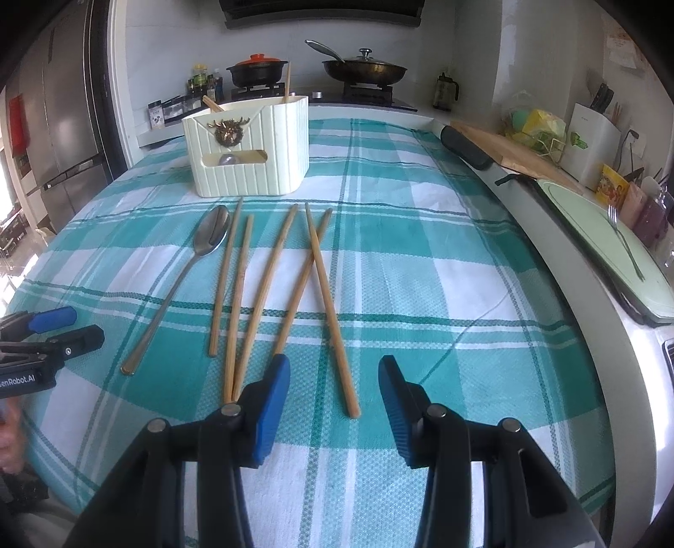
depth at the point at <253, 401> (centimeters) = 8
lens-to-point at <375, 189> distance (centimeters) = 34
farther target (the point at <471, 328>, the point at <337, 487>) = point at <471, 328>
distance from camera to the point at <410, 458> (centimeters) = 7
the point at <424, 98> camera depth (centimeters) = 95
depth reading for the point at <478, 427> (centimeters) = 7
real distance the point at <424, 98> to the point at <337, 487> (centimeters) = 143
